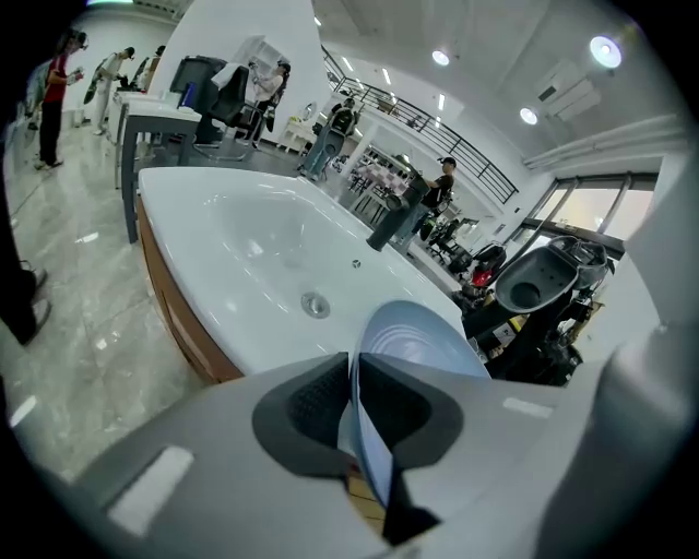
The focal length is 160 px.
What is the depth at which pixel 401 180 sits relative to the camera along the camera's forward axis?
60.79 inches

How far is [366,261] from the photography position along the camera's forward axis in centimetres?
34.8

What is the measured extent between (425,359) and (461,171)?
572.4cm

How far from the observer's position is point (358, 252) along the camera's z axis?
35.0cm

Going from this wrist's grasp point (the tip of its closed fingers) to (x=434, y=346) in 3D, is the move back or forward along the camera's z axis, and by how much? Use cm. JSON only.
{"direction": "forward", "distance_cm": 6.7}

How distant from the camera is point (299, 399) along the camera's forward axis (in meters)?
0.061

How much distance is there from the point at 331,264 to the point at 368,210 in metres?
2.605

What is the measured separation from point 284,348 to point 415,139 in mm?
5855

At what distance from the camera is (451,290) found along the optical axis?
2.697 m

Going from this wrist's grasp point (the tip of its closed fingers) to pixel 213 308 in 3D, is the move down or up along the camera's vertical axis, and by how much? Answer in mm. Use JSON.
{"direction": "up", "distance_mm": 28}

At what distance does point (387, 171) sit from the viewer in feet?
5.090

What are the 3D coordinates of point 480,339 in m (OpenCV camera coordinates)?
(1.634, 0.797, 1.728)

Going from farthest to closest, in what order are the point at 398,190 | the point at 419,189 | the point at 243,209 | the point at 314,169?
1. the point at 314,169
2. the point at 398,190
3. the point at 419,189
4. the point at 243,209

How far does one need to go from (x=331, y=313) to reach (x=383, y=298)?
4.42 inches

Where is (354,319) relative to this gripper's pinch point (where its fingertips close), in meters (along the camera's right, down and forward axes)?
(-0.003, 0.032, 0.214)

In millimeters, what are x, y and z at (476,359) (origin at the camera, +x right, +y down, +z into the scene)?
(159, 106, 168)

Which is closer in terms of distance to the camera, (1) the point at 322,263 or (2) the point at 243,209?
(2) the point at 243,209

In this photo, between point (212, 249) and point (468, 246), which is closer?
point (212, 249)

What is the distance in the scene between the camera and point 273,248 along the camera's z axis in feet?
1.006

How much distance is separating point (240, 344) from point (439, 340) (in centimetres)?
20.4

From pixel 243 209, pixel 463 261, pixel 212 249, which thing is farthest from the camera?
pixel 463 261

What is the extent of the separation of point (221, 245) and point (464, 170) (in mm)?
5842

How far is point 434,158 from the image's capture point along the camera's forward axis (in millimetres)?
3917

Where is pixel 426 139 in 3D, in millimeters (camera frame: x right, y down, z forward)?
(2170, -4014, 3744)

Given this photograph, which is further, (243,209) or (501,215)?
(501,215)

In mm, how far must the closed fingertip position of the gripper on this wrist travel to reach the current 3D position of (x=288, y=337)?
64

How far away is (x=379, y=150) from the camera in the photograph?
4362 mm
